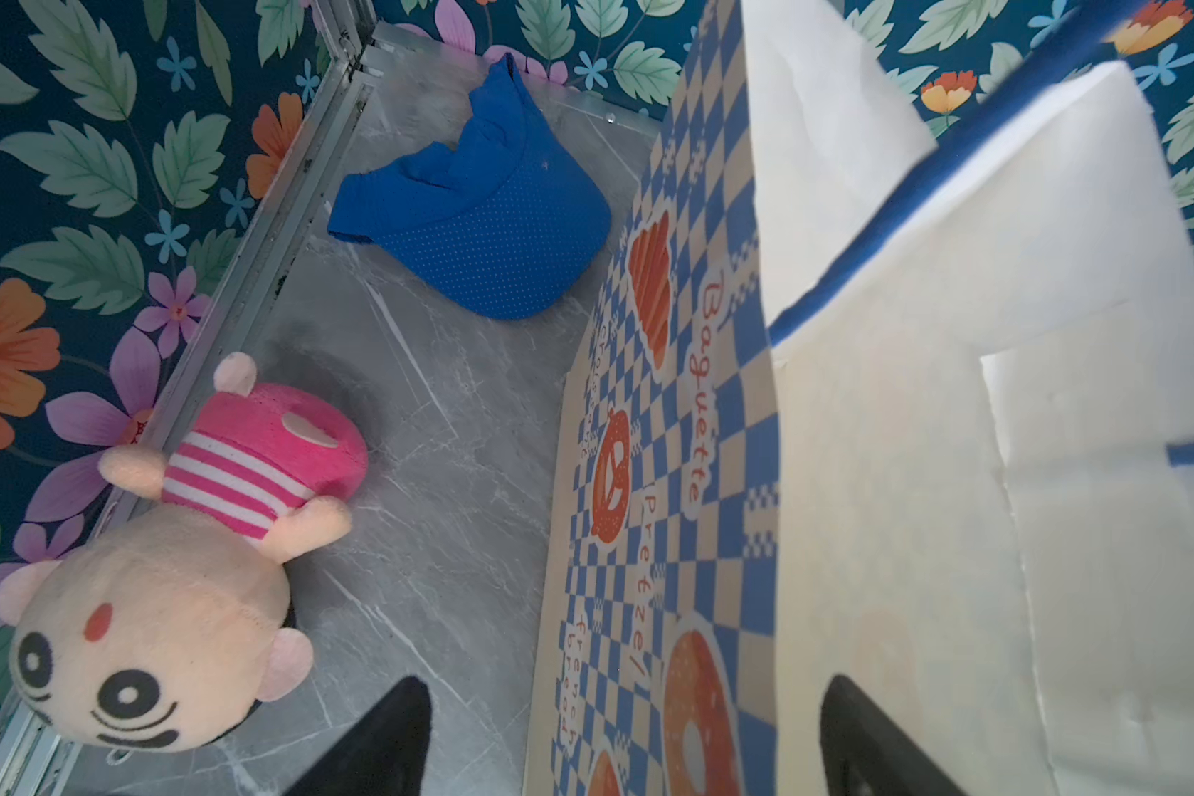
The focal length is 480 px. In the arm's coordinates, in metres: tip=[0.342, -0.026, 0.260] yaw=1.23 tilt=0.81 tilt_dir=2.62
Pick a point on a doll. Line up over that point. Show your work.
Doll: at (173, 563)
Going straight down, the gripper lands at: (574, 657)
Offset right in the image ≈ -0.181 m
Offset up in the image ≈ 0.037 m
Image right, in the arm's axes = (cos(yaw), sin(yaw)) = (cos(1.23), sin(1.23)) = (0.334, 0.942)
Image up, in the arm's axes = (-sin(yaw), cos(yaw)) = (-0.942, 0.334)
Move = offset right × image right + offset up × image up = -0.181 × (0.334, 0.942) + 0.037 × (-0.942, 0.334) = (-0.095, -0.158) m
Goal = tip + move = (0.342, -0.026) + (-0.095, -0.158) = (0.247, -0.184) m
Length of the move = √((-0.095)² + (-0.158)²) = 0.184 m
Already lined up (within 0.02 m)? 0.184 ≥ 0.02, so no
